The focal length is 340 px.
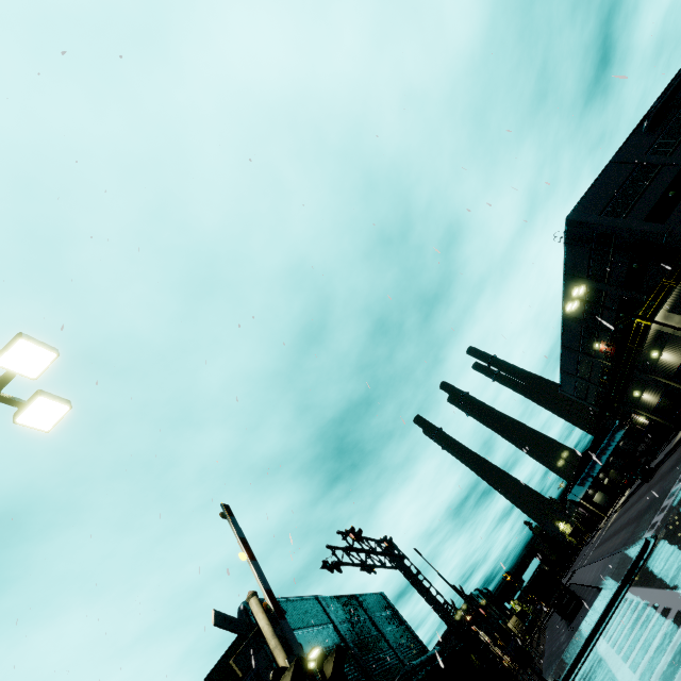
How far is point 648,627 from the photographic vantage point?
9.54 meters

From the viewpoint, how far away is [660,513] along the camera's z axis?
18.5 metres

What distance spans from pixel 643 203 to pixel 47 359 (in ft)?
136

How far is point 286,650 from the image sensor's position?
5.76m

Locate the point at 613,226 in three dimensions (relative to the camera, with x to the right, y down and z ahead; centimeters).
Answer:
(2387, -1000, 2978)

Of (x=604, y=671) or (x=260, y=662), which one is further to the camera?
(x=260, y=662)

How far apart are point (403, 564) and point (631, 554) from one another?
11383 mm

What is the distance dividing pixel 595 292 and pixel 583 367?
1836 centimetres

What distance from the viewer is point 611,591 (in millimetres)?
16062

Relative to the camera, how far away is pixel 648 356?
2820 cm

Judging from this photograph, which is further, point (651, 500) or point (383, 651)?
point (383, 651)

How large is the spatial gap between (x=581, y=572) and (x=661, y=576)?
43047mm

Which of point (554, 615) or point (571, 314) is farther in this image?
point (554, 615)

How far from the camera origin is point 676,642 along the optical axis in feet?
24.2

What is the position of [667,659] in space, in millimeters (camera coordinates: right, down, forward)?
(6982, 6800, 7266)

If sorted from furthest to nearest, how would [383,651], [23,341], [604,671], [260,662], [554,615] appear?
[554,615], [383,651], [260,662], [604,671], [23,341]

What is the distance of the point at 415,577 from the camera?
1931 cm

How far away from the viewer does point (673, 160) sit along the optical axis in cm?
3042

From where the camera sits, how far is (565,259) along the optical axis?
120 ft

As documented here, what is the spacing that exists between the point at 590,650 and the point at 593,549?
56792 mm

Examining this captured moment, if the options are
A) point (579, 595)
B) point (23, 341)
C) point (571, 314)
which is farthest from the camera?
point (571, 314)

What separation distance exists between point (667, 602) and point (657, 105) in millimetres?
43880

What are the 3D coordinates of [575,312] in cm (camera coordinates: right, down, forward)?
(2920, -351, 4238)
